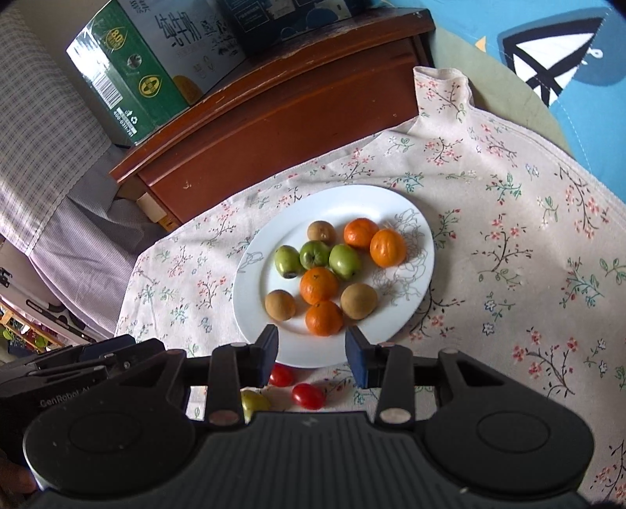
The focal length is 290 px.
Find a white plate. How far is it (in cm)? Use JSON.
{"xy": [401, 287], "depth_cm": 22.6}
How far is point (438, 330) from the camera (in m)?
0.20
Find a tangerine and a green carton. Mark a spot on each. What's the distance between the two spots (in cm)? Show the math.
Tangerine: at (318, 283), depth: about 24.2 cm
Green carton: at (114, 59), depth: about 22.9 cm
Offset across the image: about 36.5 cm
Depth offset = 24.2 - 22.9 = 1.3 cm
Total distance = sqrt(offset across the image^2 + depth offset^2) = sqrt(36.5^2 + 1.3^2) = 36.5 cm
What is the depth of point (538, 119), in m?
0.15
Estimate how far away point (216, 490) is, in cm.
3.6
